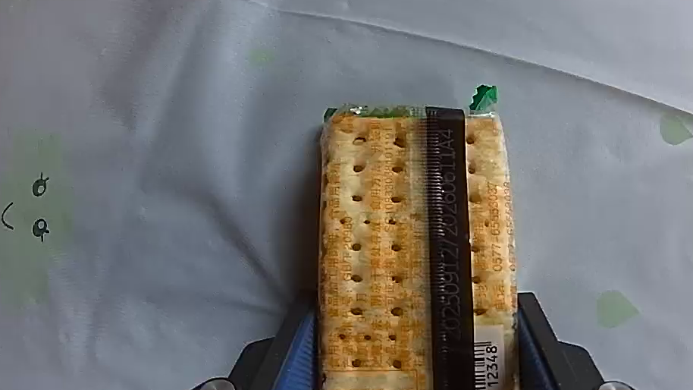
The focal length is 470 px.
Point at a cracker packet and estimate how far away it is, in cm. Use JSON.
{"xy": [418, 290], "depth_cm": 10.4}
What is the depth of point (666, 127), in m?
0.140
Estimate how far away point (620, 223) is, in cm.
13.0
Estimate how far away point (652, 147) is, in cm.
13.8
